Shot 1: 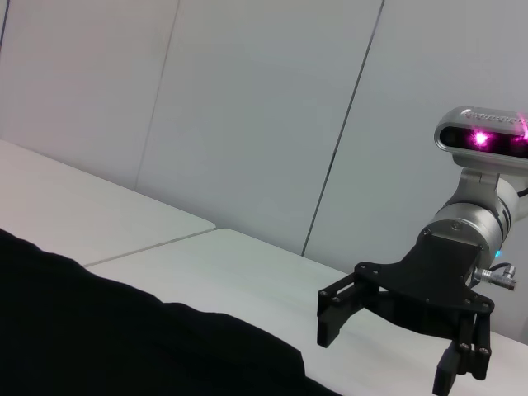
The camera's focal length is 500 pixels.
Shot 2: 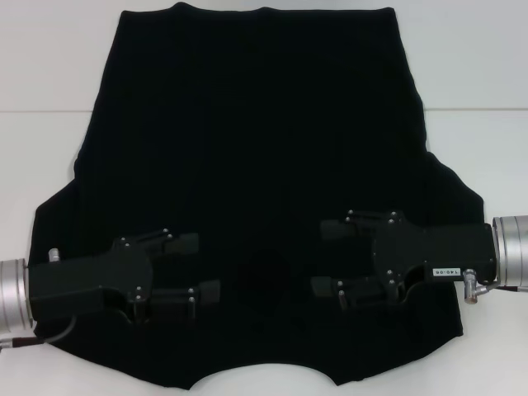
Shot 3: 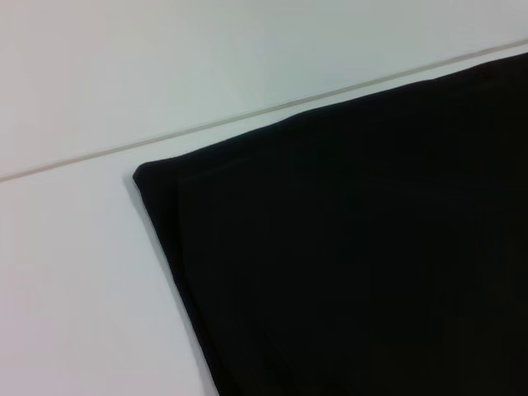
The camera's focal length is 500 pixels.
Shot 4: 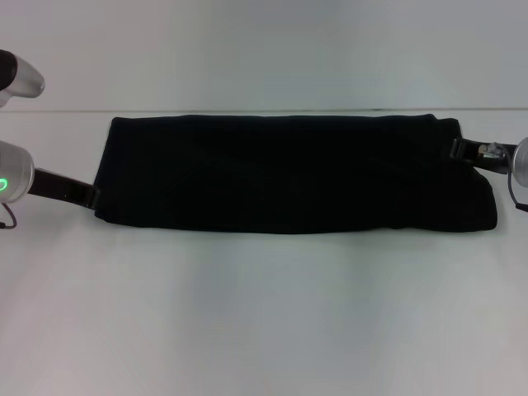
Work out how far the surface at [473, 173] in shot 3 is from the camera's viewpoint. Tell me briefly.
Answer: Approximately 320 millimetres.
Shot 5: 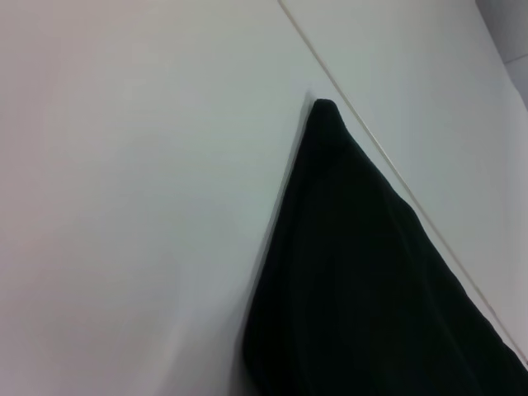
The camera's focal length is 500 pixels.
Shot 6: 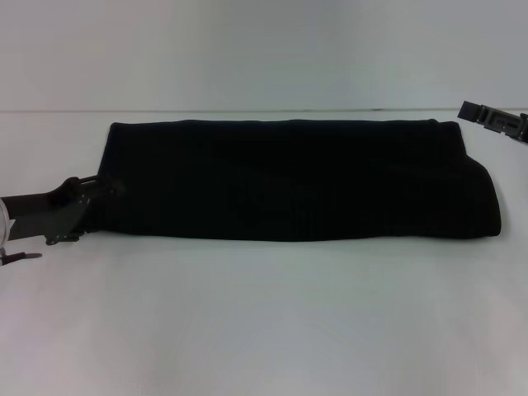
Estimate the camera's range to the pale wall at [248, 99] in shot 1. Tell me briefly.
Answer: Estimated at 932 millimetres.
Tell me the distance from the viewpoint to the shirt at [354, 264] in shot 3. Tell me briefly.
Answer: That's 271 millimetres.
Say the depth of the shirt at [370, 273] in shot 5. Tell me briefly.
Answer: Around 277 millimetres.
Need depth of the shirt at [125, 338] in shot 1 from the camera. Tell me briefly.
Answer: I'd say 449 millimetres.
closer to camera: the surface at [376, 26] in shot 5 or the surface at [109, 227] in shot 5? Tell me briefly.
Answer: It's the surface at [109, 227] in shot 5.
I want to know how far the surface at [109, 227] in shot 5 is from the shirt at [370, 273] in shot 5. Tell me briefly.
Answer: I'd say 160 millimetres.
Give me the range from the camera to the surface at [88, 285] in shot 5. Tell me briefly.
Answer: I'd estimate 154 millimetres.
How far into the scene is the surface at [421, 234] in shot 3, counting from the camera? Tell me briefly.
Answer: 287 millimetres, roughly.
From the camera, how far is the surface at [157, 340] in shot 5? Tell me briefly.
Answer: 169 millimetres from the camera.
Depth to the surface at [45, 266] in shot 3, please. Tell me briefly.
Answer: The depth is 258 millimetres.
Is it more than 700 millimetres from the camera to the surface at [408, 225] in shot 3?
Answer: no
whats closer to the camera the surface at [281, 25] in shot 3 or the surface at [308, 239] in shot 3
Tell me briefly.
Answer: The surface at [308, 239] in shot 3.
